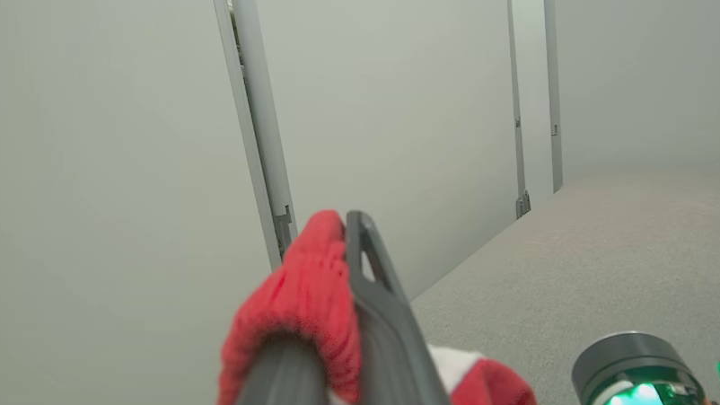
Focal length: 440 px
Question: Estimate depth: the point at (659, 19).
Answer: Depth: 110.4 cm.

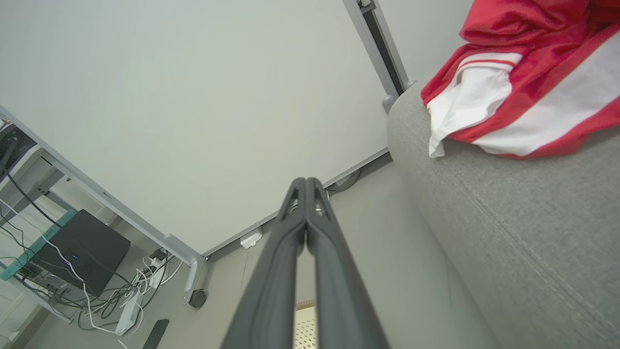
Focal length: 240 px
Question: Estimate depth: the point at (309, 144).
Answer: Depth: 78.0 cm.

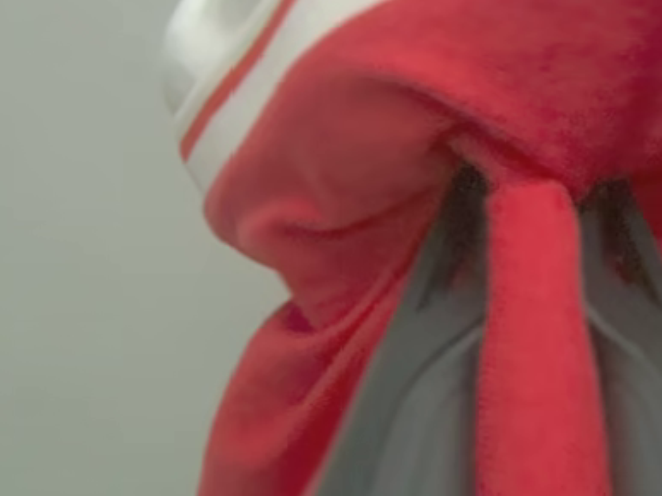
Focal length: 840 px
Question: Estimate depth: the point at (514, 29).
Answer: Depth: 8.5 cm.

